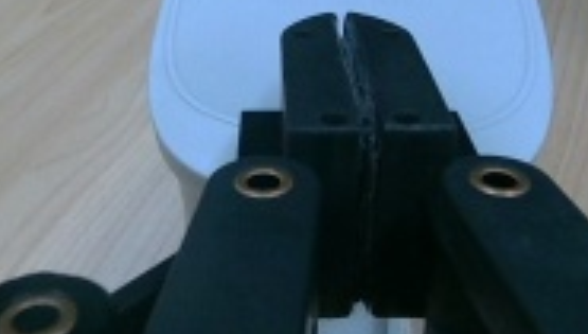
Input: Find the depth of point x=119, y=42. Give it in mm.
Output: Roughly 305mm.
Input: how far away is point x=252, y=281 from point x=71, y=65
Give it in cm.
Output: Roughly 25.6cm.
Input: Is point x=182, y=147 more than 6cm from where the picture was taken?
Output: Yes.
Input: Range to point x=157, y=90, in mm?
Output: Roughly 107mm.
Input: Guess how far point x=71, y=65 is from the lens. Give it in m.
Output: Roughly 0.295m.
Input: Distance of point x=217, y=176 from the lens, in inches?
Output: Roughly 3.0in.
